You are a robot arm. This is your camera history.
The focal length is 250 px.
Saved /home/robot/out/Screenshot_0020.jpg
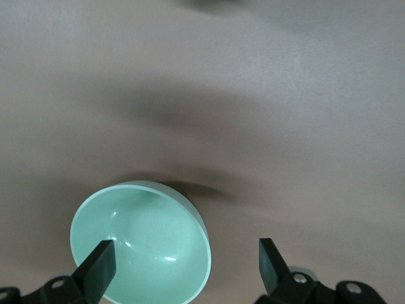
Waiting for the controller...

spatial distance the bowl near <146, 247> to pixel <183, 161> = 11 centimetres
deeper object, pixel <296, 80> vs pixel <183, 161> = Pixel <183, 161>
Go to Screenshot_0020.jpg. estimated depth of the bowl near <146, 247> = 28 centimetres
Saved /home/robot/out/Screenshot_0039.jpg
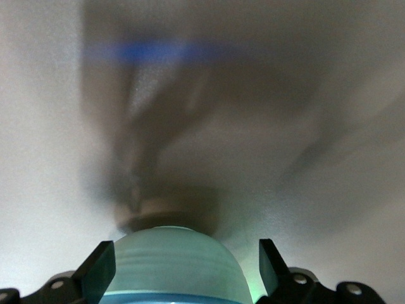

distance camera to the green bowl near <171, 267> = 15 centimetres
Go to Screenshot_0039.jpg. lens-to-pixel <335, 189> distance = 17 centimetres
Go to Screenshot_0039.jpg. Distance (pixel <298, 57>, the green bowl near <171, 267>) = 13 centimetres
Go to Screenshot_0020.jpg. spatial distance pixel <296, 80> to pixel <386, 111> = 8 centimetres
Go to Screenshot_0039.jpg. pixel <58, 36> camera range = 9 centimetres
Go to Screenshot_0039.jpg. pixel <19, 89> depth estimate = 11 centimetres
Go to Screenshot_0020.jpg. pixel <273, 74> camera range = 22 centimetres
